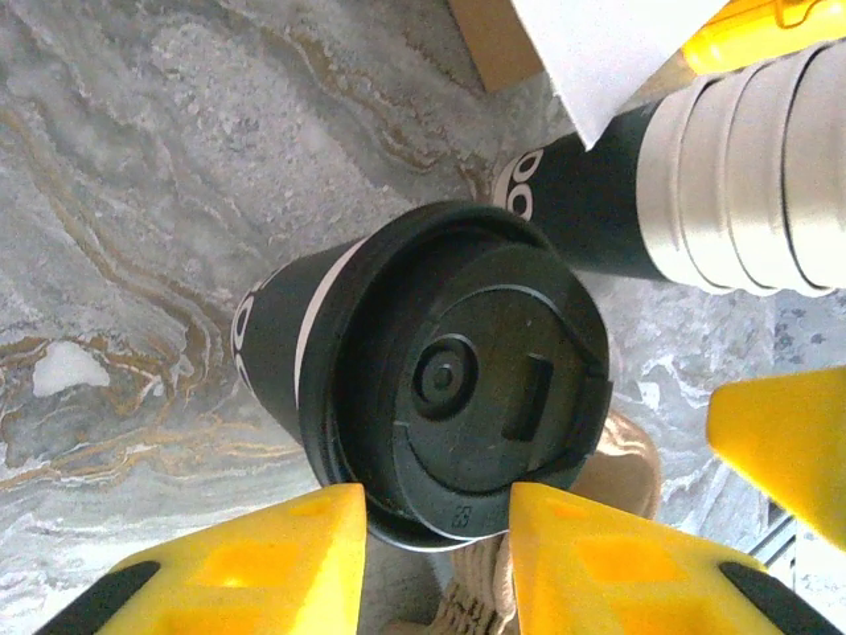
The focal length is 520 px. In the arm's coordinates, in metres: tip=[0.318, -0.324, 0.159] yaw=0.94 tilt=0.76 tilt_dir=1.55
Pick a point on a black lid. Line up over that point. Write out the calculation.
Black lid: at (465, 376)
Where the gripper would land: (392, 490)
Gap right in the picture ~ 0.019 m
Gap up in the picture ~ 0.021 m
Picture right, in the arm's axes = (cos(yaw), sin(yaw)) = (cos(0.94), sin(0.94)) = (0.590, 0.808)
Picture up, in the arm's axes = (-sin(yaw), cos(yaw)) = (-0.808, 0.590)
Move = gap right * picture right + gap up * picture up = 0.019 * (0.590, 0.808) + 0.021 * (-0.808, 0.590) = (-0.006, 0.028) m
New position = tip + move = (0.318, -0.324) + (-0.006, 0.028) = (0.312, -0.296) m
Distance to move = sqrt((-0.006)**2 + 0.028**2) = 0.029 m
Lined up before moving (within 0.02 m)? 0.029 >= 0.02, so no
